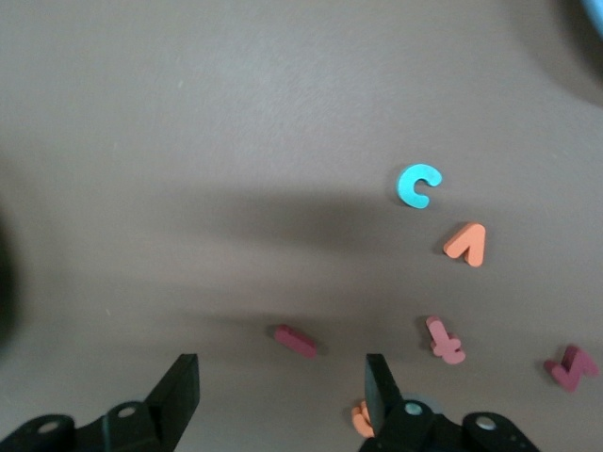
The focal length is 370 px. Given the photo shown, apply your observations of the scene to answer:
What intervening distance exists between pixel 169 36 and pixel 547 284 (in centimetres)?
26.3

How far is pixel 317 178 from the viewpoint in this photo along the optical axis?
0.210 m

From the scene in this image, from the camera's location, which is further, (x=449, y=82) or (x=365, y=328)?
(x=365, y=328)

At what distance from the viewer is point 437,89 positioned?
0.653 feet

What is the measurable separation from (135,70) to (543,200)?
243 mm

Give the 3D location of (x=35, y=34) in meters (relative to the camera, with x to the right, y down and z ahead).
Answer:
(-0.145, -0.105, 0.195)

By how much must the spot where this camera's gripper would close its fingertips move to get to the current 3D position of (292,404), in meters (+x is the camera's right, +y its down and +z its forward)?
(0.002, 0.054, 0.078)

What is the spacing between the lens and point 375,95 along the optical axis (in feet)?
0.656

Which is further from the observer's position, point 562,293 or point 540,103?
point 562,293

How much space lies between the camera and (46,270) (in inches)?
8.79

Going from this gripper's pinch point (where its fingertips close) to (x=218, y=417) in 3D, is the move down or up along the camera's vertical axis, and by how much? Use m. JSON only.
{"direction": "down", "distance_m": 0.064}

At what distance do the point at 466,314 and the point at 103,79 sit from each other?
0.832 feet

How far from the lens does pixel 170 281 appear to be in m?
0.224

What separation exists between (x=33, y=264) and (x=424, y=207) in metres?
0.239

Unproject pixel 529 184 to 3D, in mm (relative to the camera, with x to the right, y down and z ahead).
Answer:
(130, -27, 209)

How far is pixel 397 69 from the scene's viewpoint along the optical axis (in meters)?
0.197

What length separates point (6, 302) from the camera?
22.8 cm

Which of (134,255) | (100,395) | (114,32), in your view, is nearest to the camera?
(114,32)

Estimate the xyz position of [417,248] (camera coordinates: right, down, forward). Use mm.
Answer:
(68, 11, 218)

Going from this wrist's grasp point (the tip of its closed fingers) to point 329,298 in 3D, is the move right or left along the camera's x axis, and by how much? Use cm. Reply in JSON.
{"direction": "right", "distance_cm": 2.6}

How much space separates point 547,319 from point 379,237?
4.75 inches

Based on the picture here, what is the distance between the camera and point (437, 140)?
0.205 m

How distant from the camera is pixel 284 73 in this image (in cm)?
19.8

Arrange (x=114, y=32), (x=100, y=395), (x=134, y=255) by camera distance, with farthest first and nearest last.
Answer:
(x=100, y=395) > (x=134, y=255) > (x=114, y=32)

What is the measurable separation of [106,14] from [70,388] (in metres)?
0.231

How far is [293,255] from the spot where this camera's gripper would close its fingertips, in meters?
0.073

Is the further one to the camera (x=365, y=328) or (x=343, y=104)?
(x=365, y=328)
